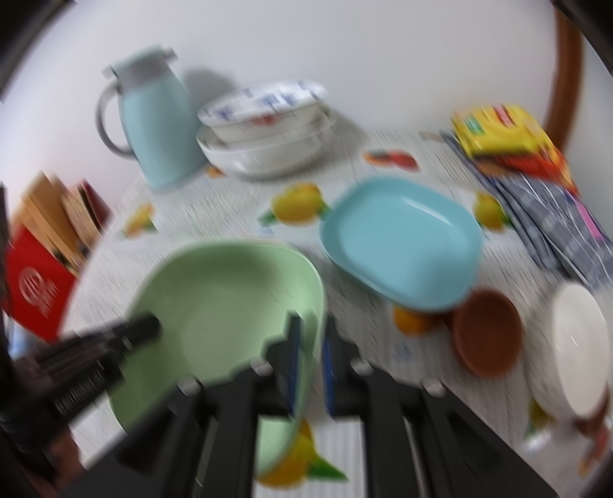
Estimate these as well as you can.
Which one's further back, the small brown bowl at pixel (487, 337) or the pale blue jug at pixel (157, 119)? pale blue jug
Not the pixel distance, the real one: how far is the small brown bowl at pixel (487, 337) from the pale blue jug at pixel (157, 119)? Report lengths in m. 0.466
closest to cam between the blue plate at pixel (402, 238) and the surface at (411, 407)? surface at (411, 407)
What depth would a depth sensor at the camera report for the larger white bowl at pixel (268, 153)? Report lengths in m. 0.243
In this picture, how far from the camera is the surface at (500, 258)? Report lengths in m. 0.200
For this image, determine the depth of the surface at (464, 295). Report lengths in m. 0.148
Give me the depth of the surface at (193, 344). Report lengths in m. 0.148
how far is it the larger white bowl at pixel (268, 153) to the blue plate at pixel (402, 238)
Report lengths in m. 0.170
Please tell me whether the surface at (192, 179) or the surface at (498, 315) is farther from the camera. surface at (192, 179)
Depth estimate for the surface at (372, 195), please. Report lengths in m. 0.243
